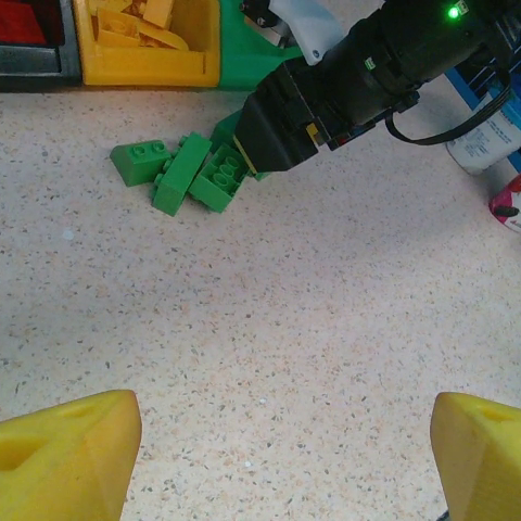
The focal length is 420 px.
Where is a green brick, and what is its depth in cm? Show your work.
Location: (215, 187)
Opposite edges: (204, 167), (237, 190)
Size in the image = √((237 − 204)² + (190 − 167)²) = 40 px
Real size ≈ 3.2 cm
Distance from the camera = focal length × real size / size in the image = 420 × 3.2 / 40 = 33.6 cm
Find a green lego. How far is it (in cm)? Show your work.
Location: (138, 162)
Opposite edges: (117, 168), (170, 155)
Size in the image = √((170 − 117)² + (168 − 155)²) = 55 px
Real size ≈ 4.3 cm
Distance from the camera = focal length × real size / size in the image = 420 × 4.3 / 55 = 32.8 cm
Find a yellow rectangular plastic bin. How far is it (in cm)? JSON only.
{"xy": [156, 65], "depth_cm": 35.1}
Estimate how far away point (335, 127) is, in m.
0.289
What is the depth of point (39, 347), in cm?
24.6
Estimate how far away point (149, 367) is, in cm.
26.8
